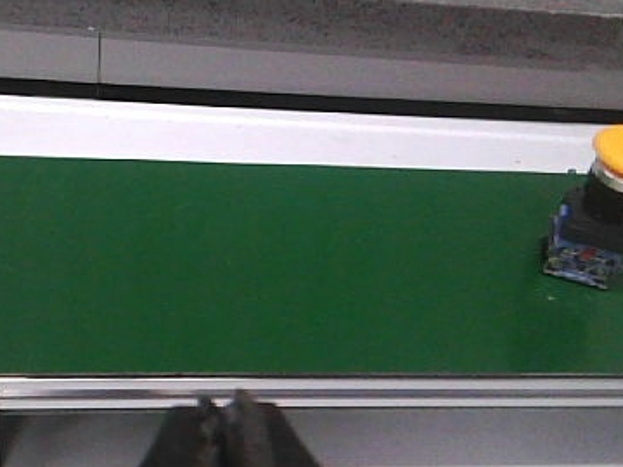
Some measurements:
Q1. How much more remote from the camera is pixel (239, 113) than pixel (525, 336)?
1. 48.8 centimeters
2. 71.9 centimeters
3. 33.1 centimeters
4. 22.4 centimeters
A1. 4. 22.4 centimeters

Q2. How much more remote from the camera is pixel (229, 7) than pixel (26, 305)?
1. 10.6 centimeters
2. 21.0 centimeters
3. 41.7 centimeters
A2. 2. 21.0 centimeters

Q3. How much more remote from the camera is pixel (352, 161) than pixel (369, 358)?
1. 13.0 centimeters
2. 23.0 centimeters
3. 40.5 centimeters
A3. 2. 23.0 centimeters

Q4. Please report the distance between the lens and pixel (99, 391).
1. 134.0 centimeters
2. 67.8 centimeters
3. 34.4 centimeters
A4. 3. 34.4 centimeters

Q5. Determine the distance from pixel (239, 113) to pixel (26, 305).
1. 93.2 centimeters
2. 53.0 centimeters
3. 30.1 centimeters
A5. 3. 30.1 centimeters

